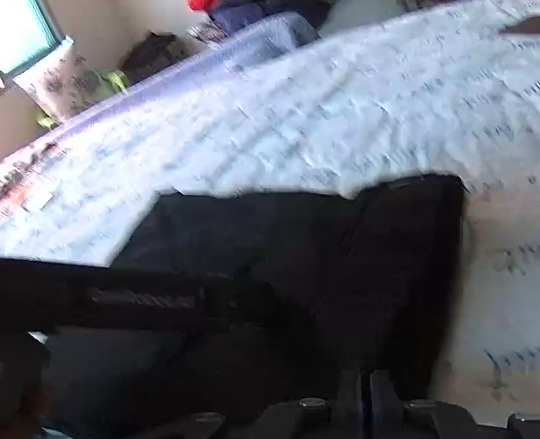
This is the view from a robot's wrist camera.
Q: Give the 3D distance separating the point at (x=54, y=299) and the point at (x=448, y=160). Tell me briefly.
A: 26.1 cm or so.
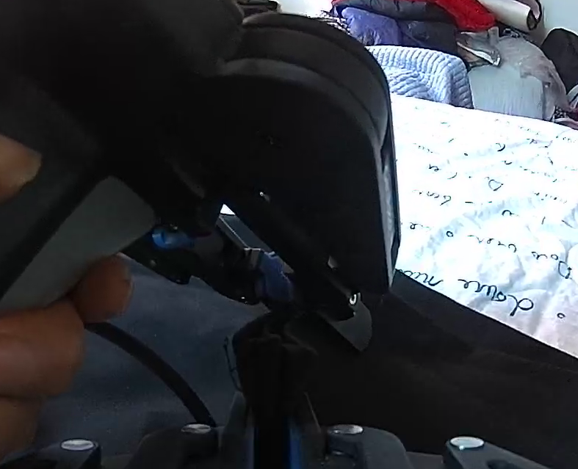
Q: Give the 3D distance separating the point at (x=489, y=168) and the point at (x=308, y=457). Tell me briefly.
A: 46.0 cm or so.
